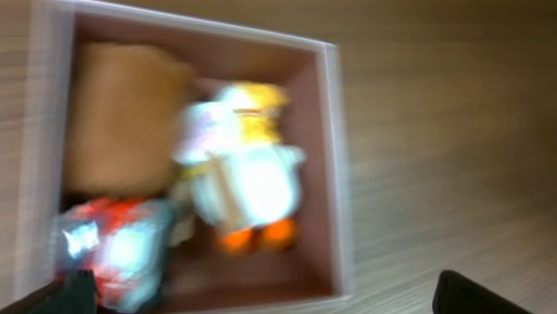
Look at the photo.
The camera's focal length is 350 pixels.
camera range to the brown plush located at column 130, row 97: 212 mm
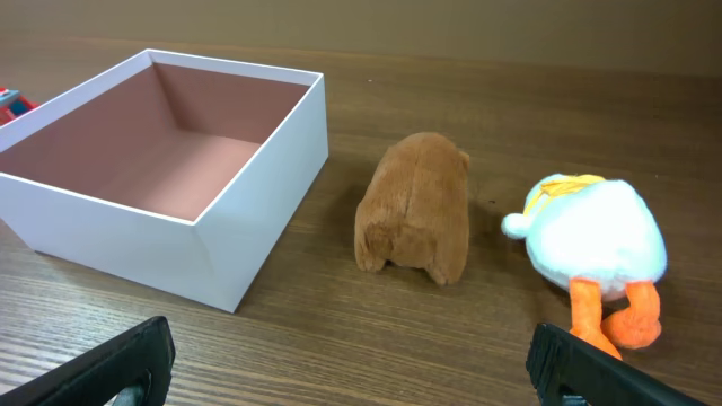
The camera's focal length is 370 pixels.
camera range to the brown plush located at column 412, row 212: 230 mm
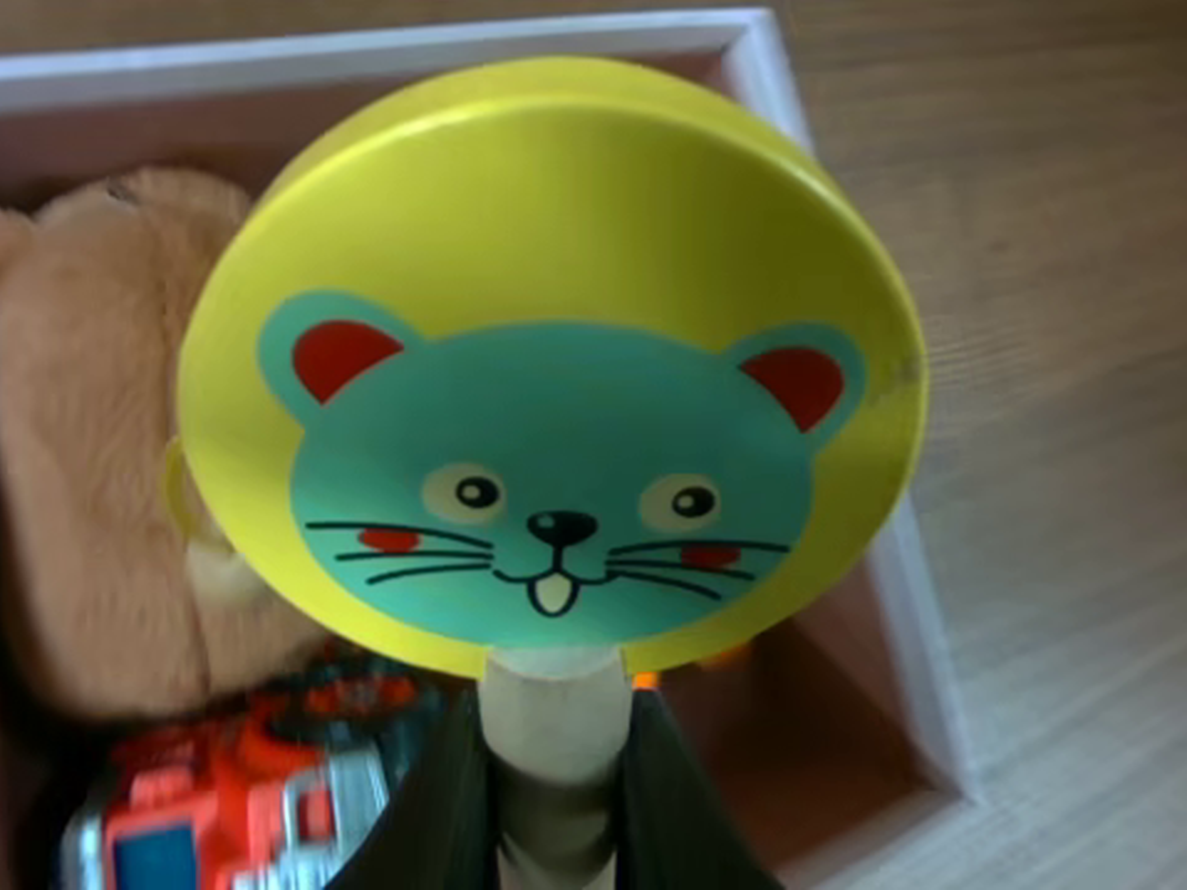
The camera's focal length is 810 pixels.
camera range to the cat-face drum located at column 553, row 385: 68 mm
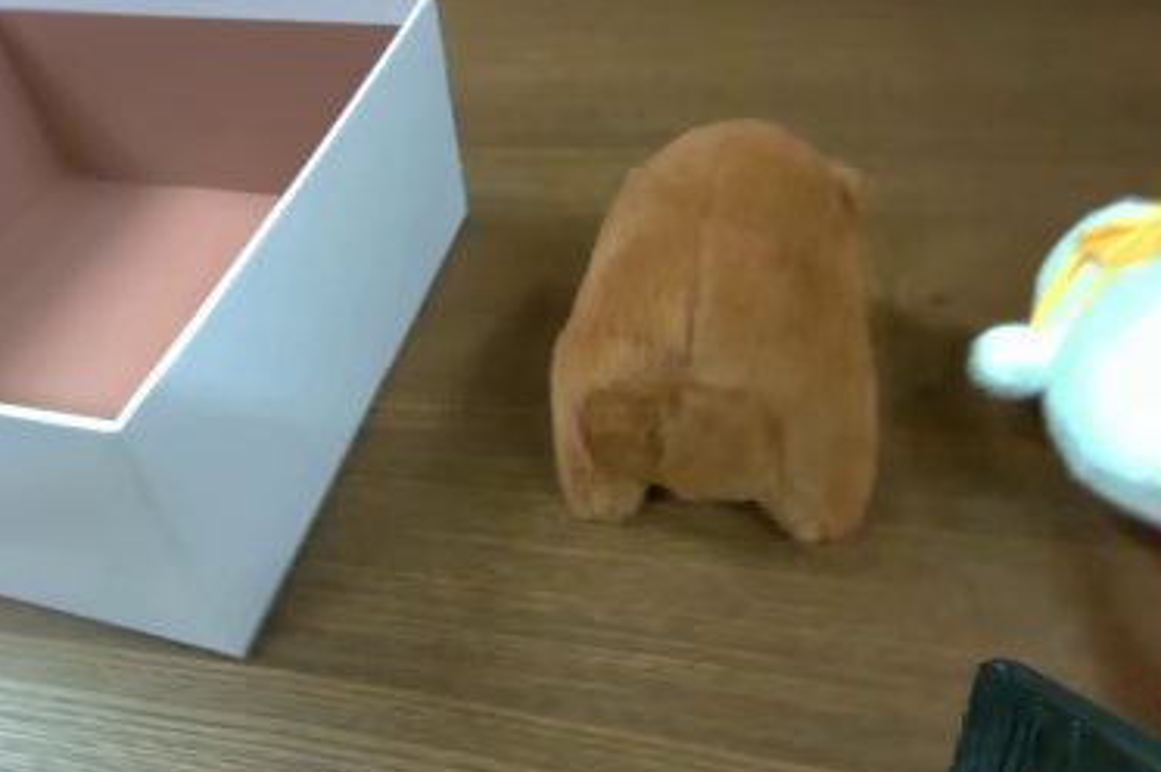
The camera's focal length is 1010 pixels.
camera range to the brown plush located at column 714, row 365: 228 mm
